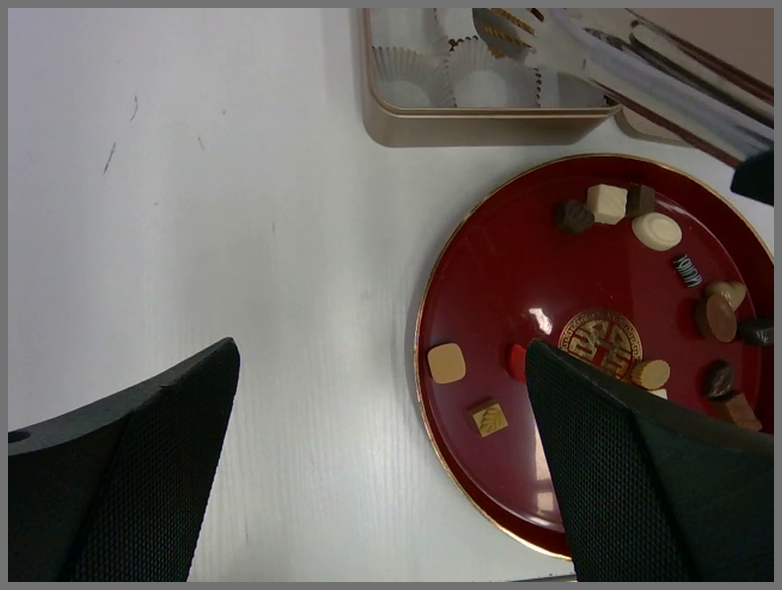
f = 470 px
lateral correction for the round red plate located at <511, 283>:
Right.
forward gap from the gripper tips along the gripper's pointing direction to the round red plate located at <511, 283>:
6in.
